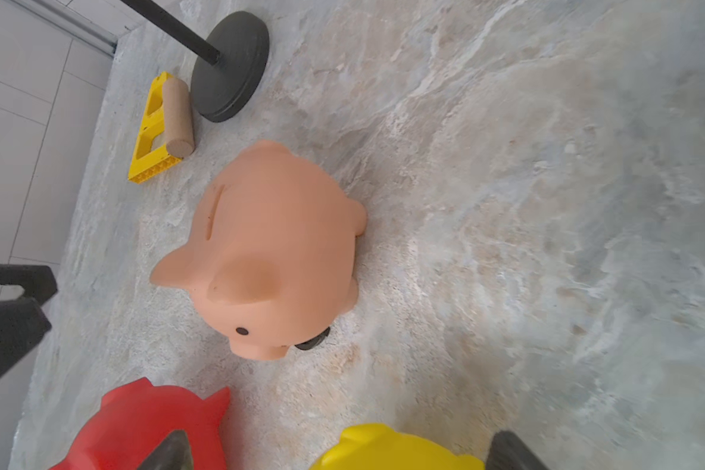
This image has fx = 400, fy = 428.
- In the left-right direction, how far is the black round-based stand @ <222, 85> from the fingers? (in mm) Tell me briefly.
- About 126 mm left, I think.
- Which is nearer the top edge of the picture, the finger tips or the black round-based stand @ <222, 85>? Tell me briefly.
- The black round-based stand @ <222, 85> is nearer the top of the picture than the finger tips.
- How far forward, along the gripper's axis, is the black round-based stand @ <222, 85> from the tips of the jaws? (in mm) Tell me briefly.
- 377 mm.
